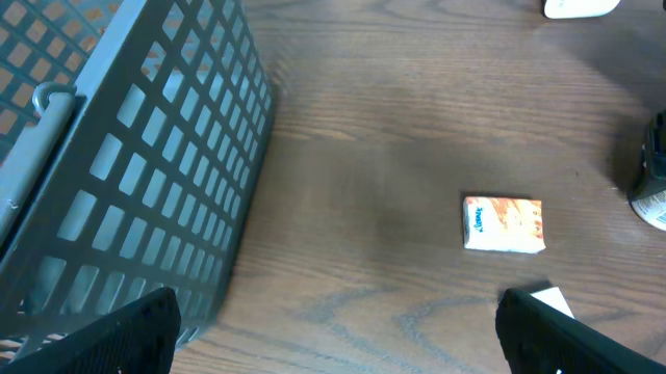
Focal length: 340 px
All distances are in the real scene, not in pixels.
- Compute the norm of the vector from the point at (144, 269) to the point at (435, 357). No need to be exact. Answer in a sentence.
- The distance is about 27 centimetres.
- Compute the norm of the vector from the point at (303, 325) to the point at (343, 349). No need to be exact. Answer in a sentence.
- The distance is about 5 centimetres.
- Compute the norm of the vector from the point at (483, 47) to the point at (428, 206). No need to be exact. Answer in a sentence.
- The distance is about 25 centimetres.
